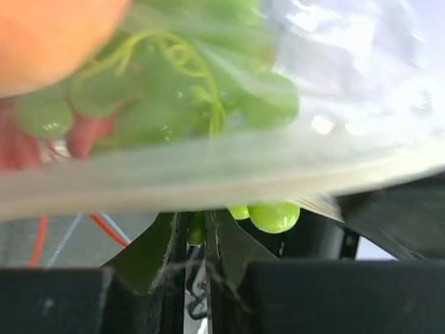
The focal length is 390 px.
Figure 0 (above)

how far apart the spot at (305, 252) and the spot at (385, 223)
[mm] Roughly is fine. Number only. 312
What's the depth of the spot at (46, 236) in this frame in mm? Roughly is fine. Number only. 211
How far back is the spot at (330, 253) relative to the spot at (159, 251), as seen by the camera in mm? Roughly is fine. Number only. 311
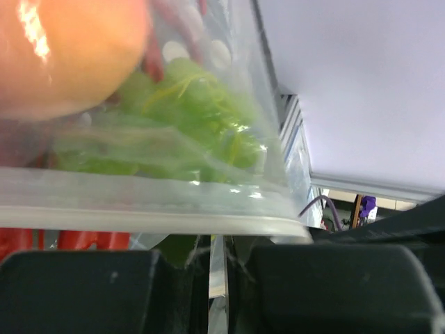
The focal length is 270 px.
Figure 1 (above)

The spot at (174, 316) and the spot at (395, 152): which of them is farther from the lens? spot at (395, 152)
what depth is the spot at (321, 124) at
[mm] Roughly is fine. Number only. 615
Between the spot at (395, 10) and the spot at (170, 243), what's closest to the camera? spot at (170, 243)
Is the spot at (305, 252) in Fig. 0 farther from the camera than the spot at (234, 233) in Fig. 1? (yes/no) Yes.
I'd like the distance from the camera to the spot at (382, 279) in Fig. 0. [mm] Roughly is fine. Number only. 34
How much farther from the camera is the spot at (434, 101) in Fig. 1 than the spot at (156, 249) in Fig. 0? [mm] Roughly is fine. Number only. 376
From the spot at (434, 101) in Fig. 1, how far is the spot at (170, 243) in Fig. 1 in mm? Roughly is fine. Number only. 553
